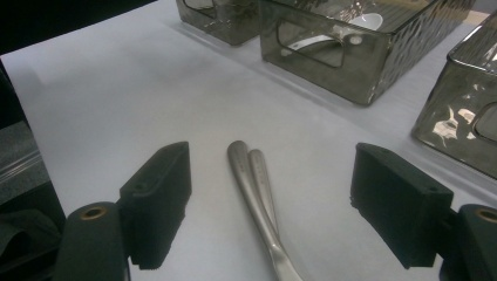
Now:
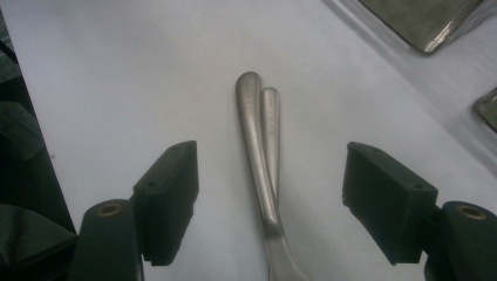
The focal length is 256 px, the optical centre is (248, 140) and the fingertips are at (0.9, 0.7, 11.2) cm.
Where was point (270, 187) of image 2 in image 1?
[269, 223]
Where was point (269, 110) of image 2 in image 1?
[256, 166]
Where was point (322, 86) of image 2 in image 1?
[295, 141]
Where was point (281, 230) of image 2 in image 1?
[285, 254]
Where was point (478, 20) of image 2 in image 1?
[392, 78]
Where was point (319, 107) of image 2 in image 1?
[296, 156]
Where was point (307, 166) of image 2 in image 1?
[297, 202]
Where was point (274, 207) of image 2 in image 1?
[276, 238]
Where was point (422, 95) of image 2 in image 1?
[372, 133]
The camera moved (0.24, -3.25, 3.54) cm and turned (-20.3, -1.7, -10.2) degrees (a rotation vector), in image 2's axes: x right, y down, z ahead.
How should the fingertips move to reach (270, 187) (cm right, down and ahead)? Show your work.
In image 1: (269, 223)
Lens distortion: small
Without the rotation = (269, 223) rotated by (20.3, 1.7, 10.2) degrees = (269, 133)
Shift in y = 133 − 187 = -54 px
Pixels from centre = 133 − 140 = -7 px
Depth = (focal length × move down − pixels from centre × move ahead) / shift = (256 × (-3.25) − (-7) × 3.54) / (-54) = (-832 − (-24.78)) / (-54) = -807.22 / (-54) = 14.9 cm
Right of the camera = (x − centre x) × depth / focal length = (270 − 248) × 14.9 / 256 = 1.3 cm
Down from the camera = (y − centre y) × depth / focal length = (187 − 140) × 14.9 / 256 = 2.7 cm
Offset = (right, down, depth) − fingertips = (1.3, 2.7, 14.9) − (0.9, 0.7, 11.2) = (0.4, 2.0, 3.7) cm
Between the fingers? no
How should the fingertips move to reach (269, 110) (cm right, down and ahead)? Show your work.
In image 1: (256, 166)
Lens distortion: small
Without the rotation = (256, 166) rotated by (20.3, 1.7, 10.2) degrees = (267, 76)
Shift in y = 76 − 110 = -34 px
Pixels from centre = 76 − 140 = -64 px
Depth = (focal length × move down − pixels from centre × move ahead) / shift = (256 × (-3.25) − (-64) × 3.54) / (-34) = (-832 − (-226.56)) / (-34) = -605.44 / (-34) = 17.8 cm
Right of the camera = (x − centre x) × depth / focal length = (269 − 248) × 17.8 / 256 = 1.5 cm
Down from the camera = (y − centre y) × depth / focal length = (110 − 140) × 17.8 / 256 = -2.1 cm
Offset = (right, down, depth) − fingertips = (1.5, -2.1, 17.8) − (0.9, 0.7, 11.2) = (0.6, -2.8, 6.6) cm
Between the fingers? no
